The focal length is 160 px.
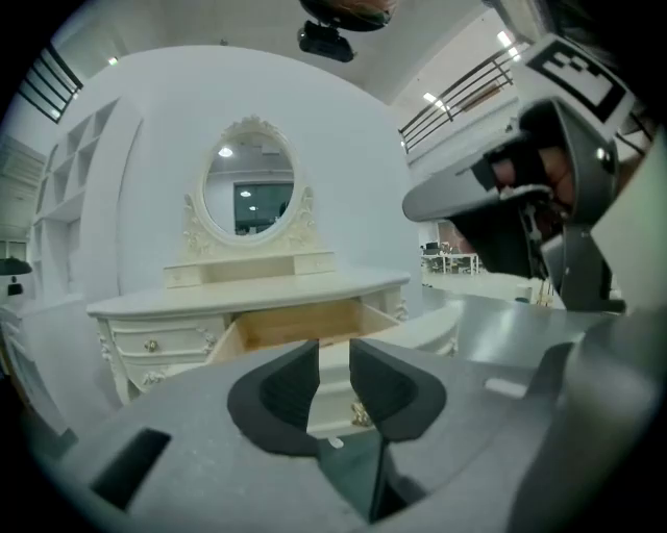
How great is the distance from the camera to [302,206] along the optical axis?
732 millimetres

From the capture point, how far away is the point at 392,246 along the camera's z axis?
94.0 centimetres

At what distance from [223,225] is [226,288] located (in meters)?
0.393

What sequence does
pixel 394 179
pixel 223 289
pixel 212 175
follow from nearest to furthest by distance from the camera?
pixel 223 289
pixel 212 175
pixel 394 179

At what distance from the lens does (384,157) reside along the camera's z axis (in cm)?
92.3

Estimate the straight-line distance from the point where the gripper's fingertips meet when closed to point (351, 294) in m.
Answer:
0.258

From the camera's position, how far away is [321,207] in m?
0.787

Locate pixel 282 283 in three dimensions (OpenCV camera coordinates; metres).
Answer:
(-0.151, 0.055, 0.453)

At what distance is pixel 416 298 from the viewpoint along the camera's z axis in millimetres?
1021

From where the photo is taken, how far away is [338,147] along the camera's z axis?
2.655 feet

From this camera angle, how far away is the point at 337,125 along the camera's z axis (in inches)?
31.65

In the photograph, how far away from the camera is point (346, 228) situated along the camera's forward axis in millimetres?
834

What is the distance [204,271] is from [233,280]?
12.6 centimetres

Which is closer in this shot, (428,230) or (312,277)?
(312,277)

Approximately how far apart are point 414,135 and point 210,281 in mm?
4657

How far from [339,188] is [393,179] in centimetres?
42.4

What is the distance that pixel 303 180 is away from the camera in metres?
0.729

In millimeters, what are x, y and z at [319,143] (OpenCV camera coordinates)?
(-82, -706, 770)

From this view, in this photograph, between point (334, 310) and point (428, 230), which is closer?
point (334, 310)

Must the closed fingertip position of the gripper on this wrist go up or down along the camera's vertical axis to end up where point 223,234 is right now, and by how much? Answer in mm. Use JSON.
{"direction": "up", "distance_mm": 192}

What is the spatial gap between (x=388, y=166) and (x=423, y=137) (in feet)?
10.761

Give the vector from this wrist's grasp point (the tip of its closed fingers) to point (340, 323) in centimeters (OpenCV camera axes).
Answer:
(1.1, 11.4, 32.6)

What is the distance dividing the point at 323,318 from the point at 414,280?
0.827m

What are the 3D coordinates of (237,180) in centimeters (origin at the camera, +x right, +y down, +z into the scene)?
(-48.2, -42.3, 65.6)

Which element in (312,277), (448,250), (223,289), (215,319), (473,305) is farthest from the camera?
(448,250)

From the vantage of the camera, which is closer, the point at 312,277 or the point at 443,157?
the point at 312,277

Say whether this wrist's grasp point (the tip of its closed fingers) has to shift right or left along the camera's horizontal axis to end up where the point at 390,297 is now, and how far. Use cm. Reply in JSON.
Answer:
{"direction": "right", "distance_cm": 15.7}
